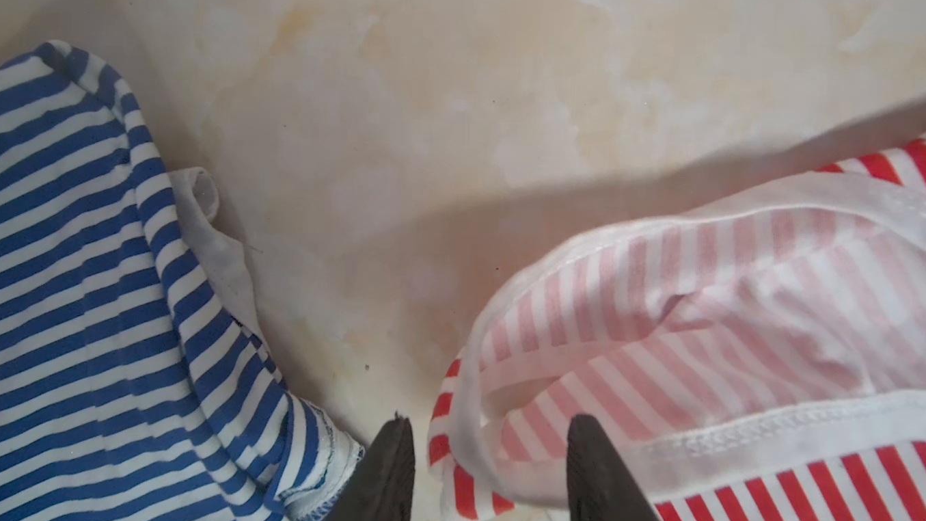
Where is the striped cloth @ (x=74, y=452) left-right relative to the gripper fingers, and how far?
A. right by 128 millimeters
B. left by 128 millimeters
B. left by 128 millimeters
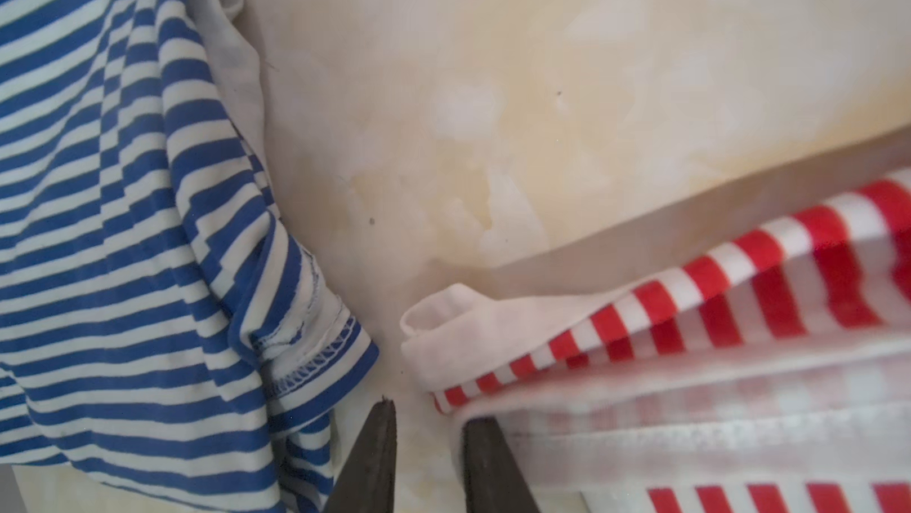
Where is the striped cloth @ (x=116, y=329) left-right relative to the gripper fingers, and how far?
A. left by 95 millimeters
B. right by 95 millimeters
A. left by 95 millimeters
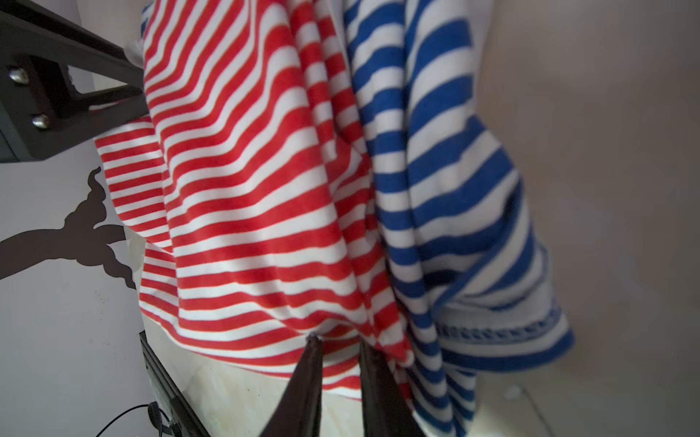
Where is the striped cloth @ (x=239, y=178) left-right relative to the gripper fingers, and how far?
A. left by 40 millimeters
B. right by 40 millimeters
A. left by 40 millimeters
